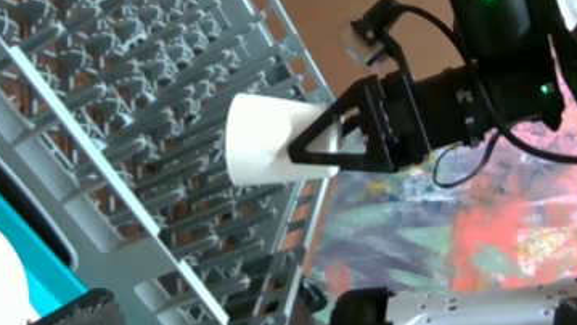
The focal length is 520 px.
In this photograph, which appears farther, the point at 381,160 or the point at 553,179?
the point at 553,179

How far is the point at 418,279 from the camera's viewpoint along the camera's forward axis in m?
1.212

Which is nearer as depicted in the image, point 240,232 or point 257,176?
point 257,176

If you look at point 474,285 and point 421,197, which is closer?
point 421,197

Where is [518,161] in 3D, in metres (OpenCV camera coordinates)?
(0.459, -0.001, 1.006)

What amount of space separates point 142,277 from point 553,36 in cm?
35.9

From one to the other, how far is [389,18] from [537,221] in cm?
82.8

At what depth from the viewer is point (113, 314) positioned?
0.320 ft

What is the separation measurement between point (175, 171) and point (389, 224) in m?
0.686

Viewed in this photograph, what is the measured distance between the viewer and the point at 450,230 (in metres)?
1.125

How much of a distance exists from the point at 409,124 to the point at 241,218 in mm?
311

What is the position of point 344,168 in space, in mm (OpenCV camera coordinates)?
(42, 4, 388)

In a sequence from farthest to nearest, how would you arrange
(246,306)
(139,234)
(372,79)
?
1. (246,306)
2. (139,234)
3. (372,79)

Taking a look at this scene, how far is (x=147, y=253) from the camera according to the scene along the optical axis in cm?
41.0

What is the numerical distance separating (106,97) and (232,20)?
0.320 m

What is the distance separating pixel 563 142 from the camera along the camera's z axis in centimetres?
94.5

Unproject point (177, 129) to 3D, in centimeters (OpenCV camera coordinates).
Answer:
(-12.5, -3.9, 61.3)

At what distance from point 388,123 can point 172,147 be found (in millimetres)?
305

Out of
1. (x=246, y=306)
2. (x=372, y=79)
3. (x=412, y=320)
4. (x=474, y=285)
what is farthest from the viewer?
(x=474, y=285)

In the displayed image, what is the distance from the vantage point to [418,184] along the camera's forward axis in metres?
1.086

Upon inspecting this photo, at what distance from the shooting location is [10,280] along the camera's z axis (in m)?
0.353

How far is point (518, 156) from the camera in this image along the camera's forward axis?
3.279ft

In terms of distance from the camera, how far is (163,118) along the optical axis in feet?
1.907
